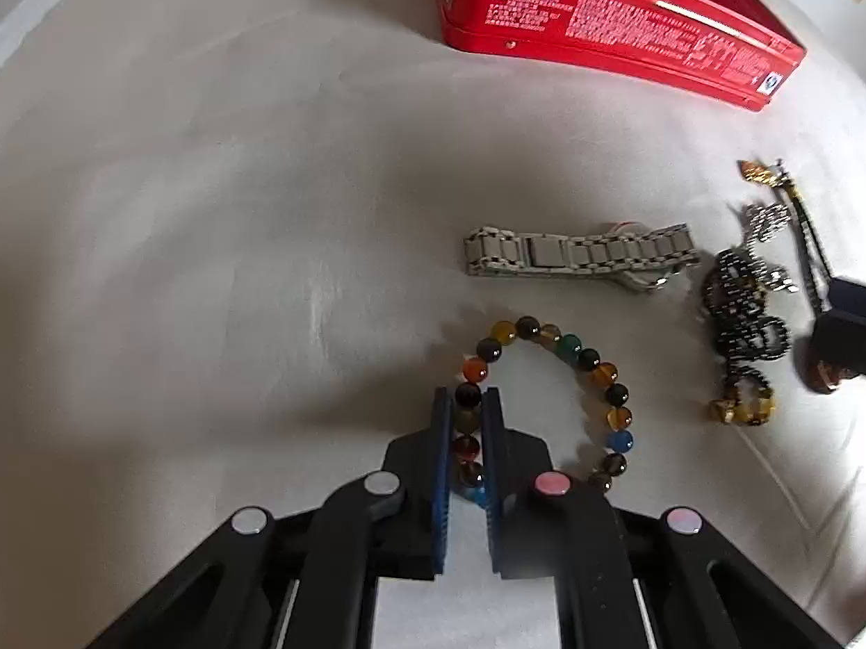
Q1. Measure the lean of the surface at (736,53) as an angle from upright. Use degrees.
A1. About 1 degree.

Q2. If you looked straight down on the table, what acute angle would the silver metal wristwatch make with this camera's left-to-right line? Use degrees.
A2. About 8 degrees.

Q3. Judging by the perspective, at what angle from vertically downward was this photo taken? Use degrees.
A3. About 20 degrees.

